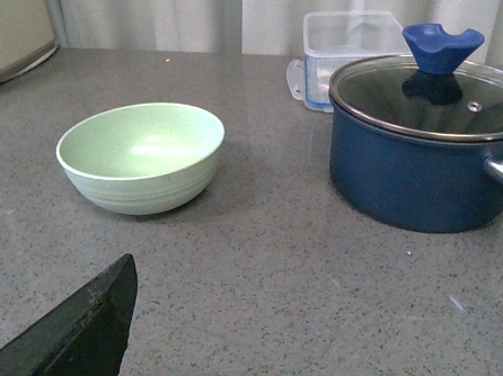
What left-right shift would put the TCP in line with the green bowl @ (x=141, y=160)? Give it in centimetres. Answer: left 13.4
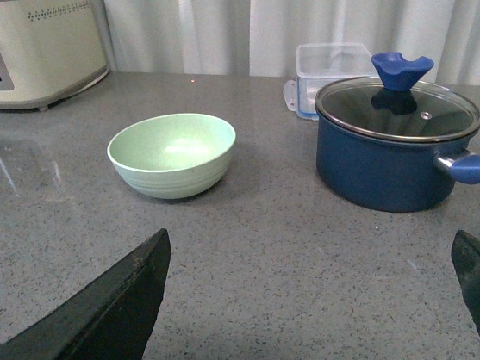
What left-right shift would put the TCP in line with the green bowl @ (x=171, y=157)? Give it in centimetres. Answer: left 13.7
